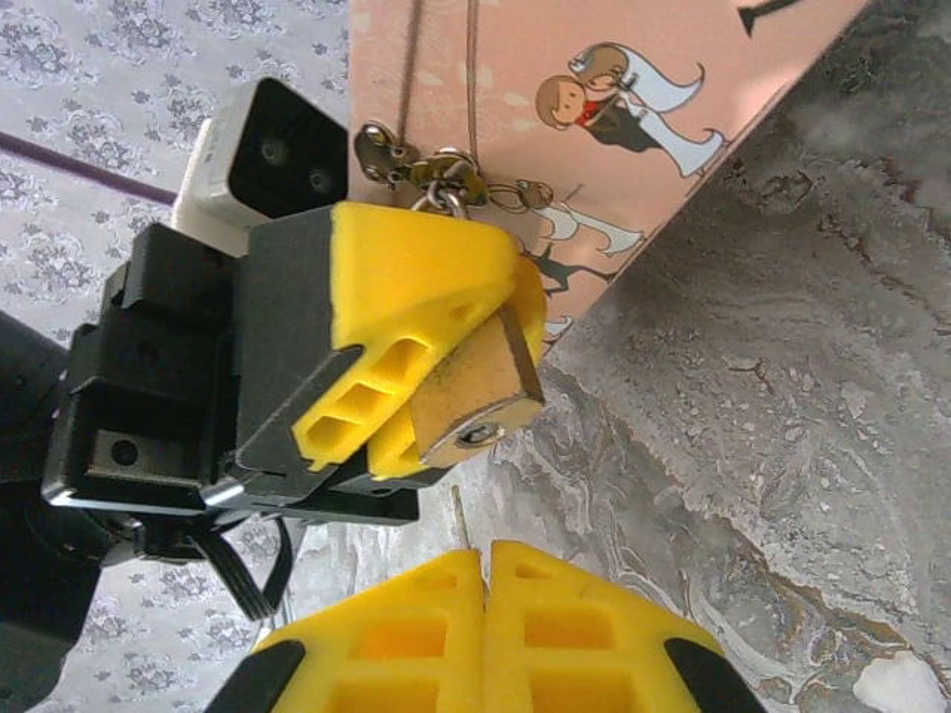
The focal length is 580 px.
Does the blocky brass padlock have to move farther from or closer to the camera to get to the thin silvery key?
farther
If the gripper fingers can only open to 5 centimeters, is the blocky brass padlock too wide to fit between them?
no
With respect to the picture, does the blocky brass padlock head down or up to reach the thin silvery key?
down
